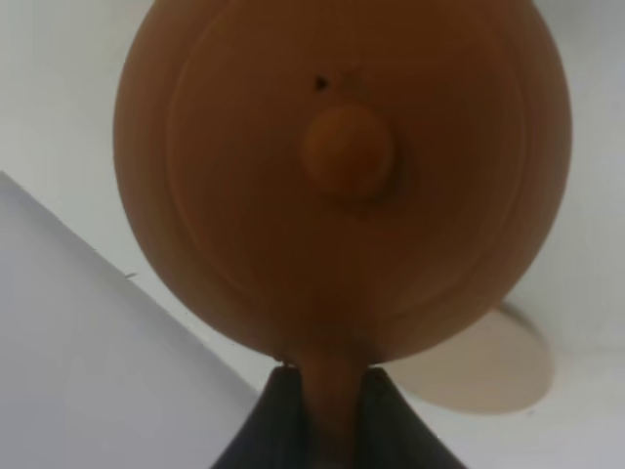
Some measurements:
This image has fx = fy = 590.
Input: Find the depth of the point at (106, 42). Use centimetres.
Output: 23.9 cm
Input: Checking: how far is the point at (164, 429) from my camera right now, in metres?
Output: 0.437 m
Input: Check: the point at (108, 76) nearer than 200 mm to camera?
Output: no
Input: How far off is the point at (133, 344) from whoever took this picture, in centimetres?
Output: 39.7 cm
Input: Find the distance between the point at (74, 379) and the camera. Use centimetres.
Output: 38.2 cm
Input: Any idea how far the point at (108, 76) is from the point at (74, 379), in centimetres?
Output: 21.5 cm
